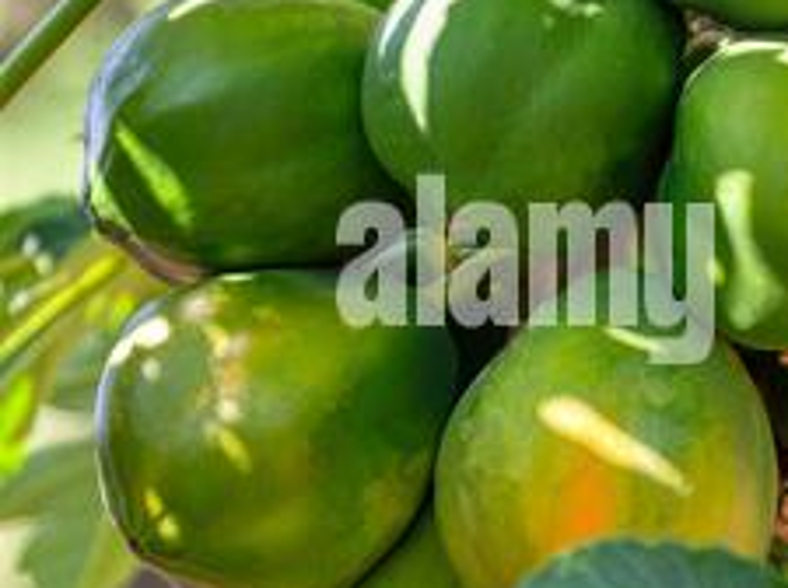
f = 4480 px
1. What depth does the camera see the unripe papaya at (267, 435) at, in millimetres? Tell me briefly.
Along the camera's viewing axis, the unripe papaya at (267, 435) is 1922 mm out.
